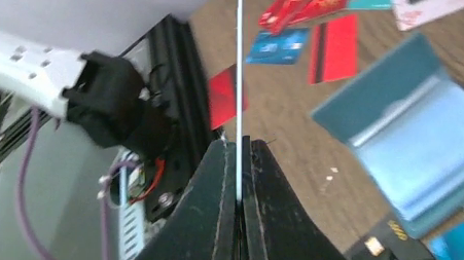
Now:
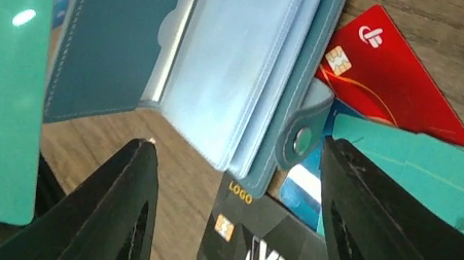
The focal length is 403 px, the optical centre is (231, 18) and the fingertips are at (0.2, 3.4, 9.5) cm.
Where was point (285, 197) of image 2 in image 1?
[433, 247]
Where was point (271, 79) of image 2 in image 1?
[459, 173]
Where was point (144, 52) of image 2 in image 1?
[367, 113]
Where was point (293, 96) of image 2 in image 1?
out of view
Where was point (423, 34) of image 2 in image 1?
out of view
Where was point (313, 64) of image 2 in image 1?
out of view
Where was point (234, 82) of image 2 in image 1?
[428, 162]
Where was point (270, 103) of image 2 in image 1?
[451, 186]
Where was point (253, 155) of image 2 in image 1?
[422, 211]
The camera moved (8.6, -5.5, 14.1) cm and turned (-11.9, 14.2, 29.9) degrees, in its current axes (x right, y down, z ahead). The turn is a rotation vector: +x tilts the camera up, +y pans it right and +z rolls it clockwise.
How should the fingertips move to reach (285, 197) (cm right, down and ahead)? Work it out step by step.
Same point in image 1: (433, 247)
Lens distortion: small
Corrected for the turn = (433, 247) rotated by (11.9, -14.2, -29.9) degrees = (367, 49)
Parallax in y = 49 - 197 = -148 px
Pixels from centre = 49 - 18 = 31 px
Depth = (focal length · move down - pixels from centre · move ahead) / parallax = (403 · (-5.5) - 31 · 14.1) / (-148) = (-2216.5 - 437.1) / (-148) = -2653.6 / (-148) = 17.9 cm
Right of the camera = (x - centre x) · depth / focal length = (285 - 231) · 17.9 / 403 = 2.4 cm
Down from the camera = (y - centre y) · depth / focal length = (197 - 18) · 17.9 / 403 = 8.0 cm
Offset = (right, down, depth) - fingertips = (2.4, 8.0, 17.9) - (0.2, 3.4, 9.5) = (2.2, 4.6, 8.4) cm
Between the fingers? no
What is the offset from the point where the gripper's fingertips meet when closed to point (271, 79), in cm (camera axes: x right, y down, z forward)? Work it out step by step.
Same point in image 1: (459, 173)
Lens distortion: small
Corrected for the turn = (459, 173) rotated by (11.9, -14.2, -29.9) degrees = (360, -16)
Parallax in y = -16 - 79 = -95 px
Pixels from centre = -16 - 18 = -34 px
Depth = (focal length · move down - pixels from centre · move ahead) / parallax = (403 · (-5.5) - (-34) · 14.1) / (-95) = (-2216.5 - (-479.4)) / (-95) = -1737.1 / (-95) = 18.3 cm
Right of the camera = (x - centre x) · depth / focal length = (271 - 231) · 18.3 / 403 = 1.8 cm
Down from the camera = (y - centre y) · depth / focal length = (79 - 18) · 18.3 / 403 = 2.8 cm
Offset = (right, down, depth) - fingertips = (1.8, 2.8, 18.3) - (0.2, 3.4, 9.5) = (1.6, -0.6, 8.8) cm
Between the fingers? no
